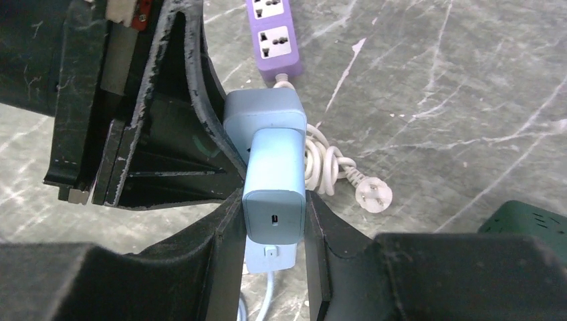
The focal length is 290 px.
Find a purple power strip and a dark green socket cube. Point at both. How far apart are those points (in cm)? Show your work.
Purple power strip: at (274, 43), depth ≈ 32.4 cm
Dark green socket cube: at (518, 219), depth ≈ 24.8 cm
Difference in the image plane ≈ 28.1 cm
Depth difference = 32.4 − 24.8 = 7.6 cm
Straight-line distance = √(difference in the image plane² + depth difference²) = √(28.1² + 7.6²) = 29.1 cm
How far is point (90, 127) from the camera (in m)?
0.11
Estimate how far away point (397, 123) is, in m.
0.33
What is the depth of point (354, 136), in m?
0.33
